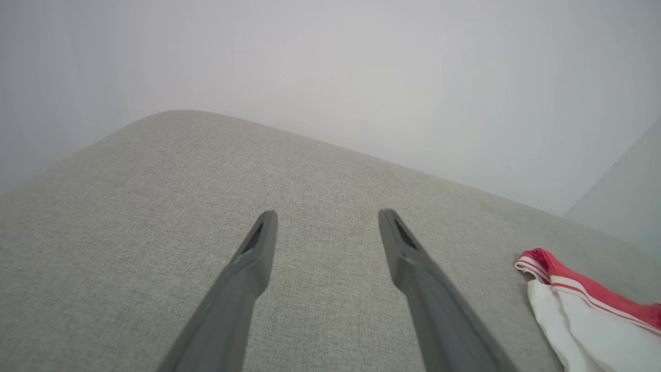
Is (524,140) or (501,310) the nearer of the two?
(501,310)

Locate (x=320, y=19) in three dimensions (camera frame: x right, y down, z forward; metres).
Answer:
(-0.022, -0.311, 0.489)

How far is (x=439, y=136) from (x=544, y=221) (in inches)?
12.82

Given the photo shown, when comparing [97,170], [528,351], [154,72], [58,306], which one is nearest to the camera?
[58,306]

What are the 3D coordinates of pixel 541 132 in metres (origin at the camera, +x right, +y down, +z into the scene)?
(0.521, -0.115, 0.611)

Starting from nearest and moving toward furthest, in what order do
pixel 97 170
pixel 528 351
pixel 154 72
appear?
1. pixel 528 351
2. pixel 97 170
3. pixel 154 72

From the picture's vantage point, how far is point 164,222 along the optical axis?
0.705 ft

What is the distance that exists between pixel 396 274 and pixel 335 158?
0.963 ft

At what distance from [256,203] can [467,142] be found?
0.571 m

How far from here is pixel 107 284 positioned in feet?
0.541

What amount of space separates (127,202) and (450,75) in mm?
602

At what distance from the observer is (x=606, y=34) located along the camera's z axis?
1.589ft

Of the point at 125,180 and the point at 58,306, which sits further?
the point at 125,180

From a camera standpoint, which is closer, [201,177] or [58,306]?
[58,306]

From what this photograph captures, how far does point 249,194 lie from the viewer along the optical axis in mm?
268

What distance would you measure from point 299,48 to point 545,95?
56.4 centimetres

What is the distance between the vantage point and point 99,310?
0.499 feet

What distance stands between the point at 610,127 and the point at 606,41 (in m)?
0.228

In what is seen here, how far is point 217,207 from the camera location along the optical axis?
24.3cm

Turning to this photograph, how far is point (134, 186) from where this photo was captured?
24.1cm

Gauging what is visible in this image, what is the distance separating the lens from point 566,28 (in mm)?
483

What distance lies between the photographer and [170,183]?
0.255m

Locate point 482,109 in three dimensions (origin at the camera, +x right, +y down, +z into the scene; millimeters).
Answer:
(352, -160, 585)
